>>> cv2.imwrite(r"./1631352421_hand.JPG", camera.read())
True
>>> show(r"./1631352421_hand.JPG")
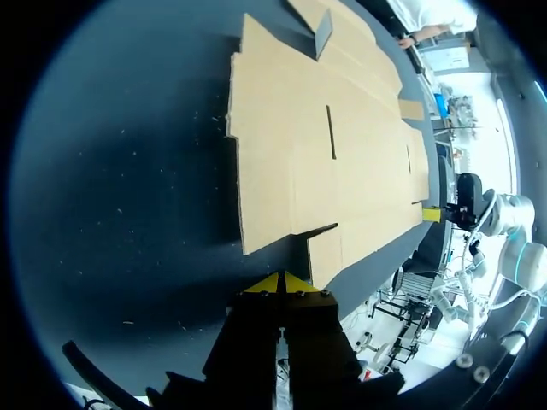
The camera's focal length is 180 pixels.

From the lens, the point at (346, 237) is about 13.6 centimetres away.
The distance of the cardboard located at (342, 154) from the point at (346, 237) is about 6.6 centimetres.
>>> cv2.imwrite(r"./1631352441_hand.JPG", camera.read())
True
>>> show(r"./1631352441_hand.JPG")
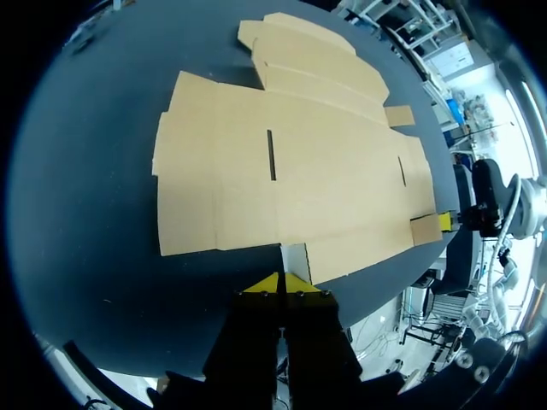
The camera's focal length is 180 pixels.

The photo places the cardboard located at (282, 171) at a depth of 14.0 centimetres.
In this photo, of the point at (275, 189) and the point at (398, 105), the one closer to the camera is the point at (275, 189).
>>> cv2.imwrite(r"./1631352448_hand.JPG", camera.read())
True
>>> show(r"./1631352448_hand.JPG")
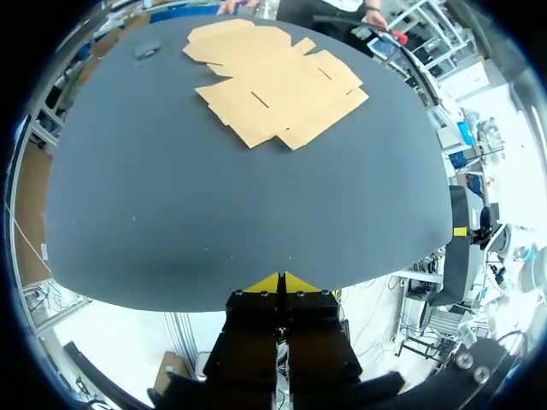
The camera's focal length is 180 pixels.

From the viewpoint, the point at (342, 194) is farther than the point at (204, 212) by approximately 7.0 centimetres.
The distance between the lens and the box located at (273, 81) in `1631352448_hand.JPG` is 26.5 centimetres.
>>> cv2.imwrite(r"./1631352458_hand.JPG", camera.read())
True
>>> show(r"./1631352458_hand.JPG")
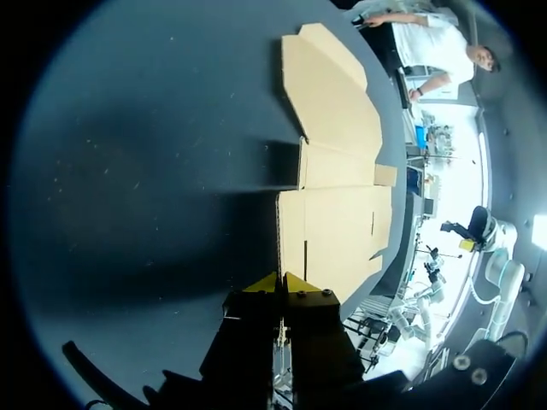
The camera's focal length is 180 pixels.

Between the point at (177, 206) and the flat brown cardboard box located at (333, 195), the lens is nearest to the point at (177, 206).
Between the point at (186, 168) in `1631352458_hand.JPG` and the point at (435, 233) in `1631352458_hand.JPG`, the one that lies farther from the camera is the point at (435, 233) in `1631352458_hand.JPG`.
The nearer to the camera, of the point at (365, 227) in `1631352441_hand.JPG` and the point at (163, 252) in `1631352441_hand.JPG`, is the point at (163, 252) in `1631352441_hand.JPG`.
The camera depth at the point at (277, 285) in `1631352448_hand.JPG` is 9.6 centimetres.
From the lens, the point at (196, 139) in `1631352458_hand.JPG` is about 8.8 centimetres away.
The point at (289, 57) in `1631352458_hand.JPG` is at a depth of 12.4 centimetres.
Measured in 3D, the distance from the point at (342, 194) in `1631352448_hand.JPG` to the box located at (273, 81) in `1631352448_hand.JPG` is 23.8 centimetres.
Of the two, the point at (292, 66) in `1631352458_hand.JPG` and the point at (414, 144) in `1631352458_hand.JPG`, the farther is the point at (414, 144) in `1631352458_hand.JPG`.
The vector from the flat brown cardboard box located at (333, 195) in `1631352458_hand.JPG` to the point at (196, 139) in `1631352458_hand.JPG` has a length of 14.3 centimetres.
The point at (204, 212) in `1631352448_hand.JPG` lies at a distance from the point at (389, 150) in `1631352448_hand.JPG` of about 39.5 centimetres.
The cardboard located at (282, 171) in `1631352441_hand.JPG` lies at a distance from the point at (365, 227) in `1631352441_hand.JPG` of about 10.1 centimetres.
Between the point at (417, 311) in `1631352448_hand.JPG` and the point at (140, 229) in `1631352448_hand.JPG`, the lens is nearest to the point at (140, 229) in `1631352448_hand.JPG`.
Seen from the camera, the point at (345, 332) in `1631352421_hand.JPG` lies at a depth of 156.0 centimetres.
